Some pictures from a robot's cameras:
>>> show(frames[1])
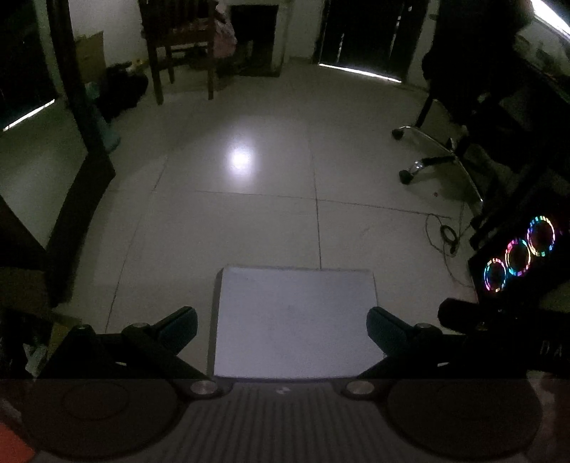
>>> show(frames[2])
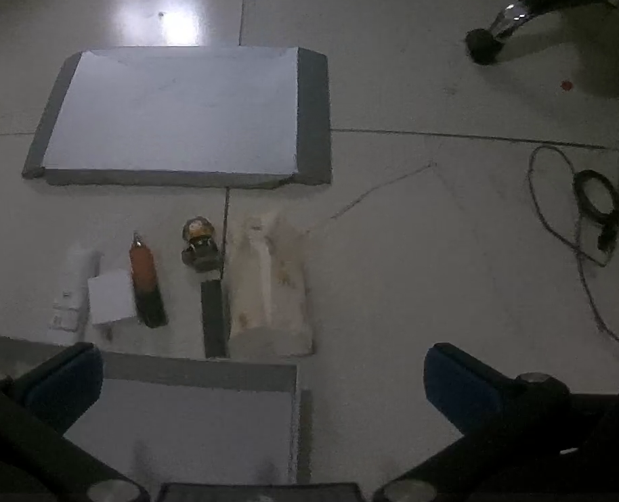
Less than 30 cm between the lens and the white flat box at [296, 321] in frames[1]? no
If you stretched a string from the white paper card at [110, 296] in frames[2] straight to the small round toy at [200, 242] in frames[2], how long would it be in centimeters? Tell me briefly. ~13.4 cm
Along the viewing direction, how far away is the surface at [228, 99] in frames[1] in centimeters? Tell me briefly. Close to 128.4 cm.
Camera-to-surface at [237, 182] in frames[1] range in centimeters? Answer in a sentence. I'd say 93.2 cm.
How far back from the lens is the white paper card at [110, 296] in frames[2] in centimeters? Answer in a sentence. That's 59.4 cm.
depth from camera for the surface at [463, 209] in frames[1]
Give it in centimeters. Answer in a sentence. It's roughly 101.4 cm from the lens.
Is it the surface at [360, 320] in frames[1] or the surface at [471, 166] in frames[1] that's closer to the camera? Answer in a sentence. The surface at [360, 320] in frames[1] is nearer the lens.
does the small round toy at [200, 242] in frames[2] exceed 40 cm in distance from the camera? yes
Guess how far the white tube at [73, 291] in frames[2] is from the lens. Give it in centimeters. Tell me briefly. Depth: 59.1 cm.
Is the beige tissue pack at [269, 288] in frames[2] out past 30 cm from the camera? yes
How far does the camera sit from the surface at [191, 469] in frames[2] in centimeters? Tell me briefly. Depth: 52.3 cm.
